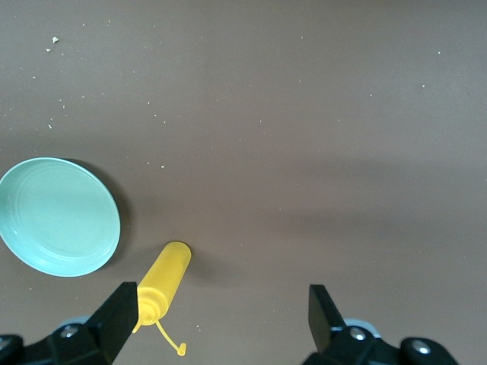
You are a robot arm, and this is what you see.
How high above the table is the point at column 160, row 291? about 12.4 centimetres
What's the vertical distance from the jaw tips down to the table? about 29.3 centimetres
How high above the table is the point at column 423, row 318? about 0.0 centimetres
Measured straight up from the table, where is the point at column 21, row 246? about 1.6 centimetres
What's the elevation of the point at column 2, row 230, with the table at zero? about 2.3 centimetres
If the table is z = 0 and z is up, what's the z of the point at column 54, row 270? about 2.0 centimetres
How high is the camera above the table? about 43.6 centimetres
